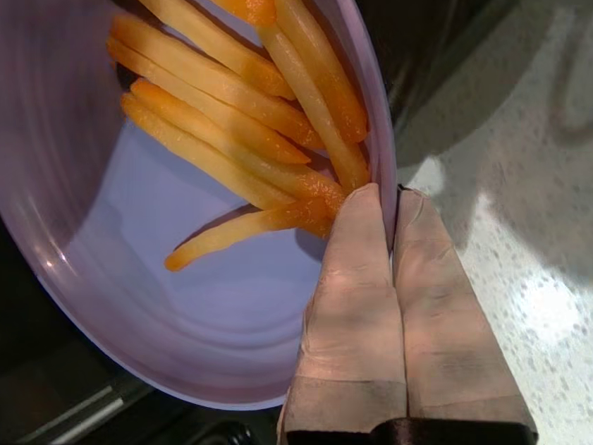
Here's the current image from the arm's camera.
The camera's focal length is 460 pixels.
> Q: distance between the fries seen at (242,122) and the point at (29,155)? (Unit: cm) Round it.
11 cm
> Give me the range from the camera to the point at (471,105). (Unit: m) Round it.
0.19 m
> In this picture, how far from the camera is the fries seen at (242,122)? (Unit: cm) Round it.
15 cm
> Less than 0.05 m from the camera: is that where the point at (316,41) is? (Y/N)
N
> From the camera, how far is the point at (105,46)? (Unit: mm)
194 mm
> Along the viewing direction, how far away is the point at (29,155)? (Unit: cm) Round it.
20 cm
